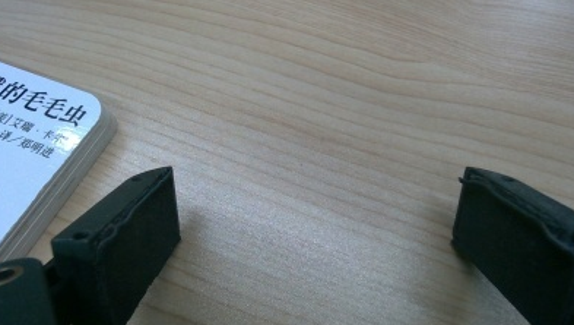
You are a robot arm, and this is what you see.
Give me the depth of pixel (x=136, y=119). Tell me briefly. From the lens, pixel (x=136, y=119) is about 4.7 in away.
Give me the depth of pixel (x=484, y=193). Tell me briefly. From the lens, pixel (x=484, y=193) is about 2.9 in away.
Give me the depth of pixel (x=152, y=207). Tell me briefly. From the lens, pixel (x=152, y=207) is about 2.8 in away.
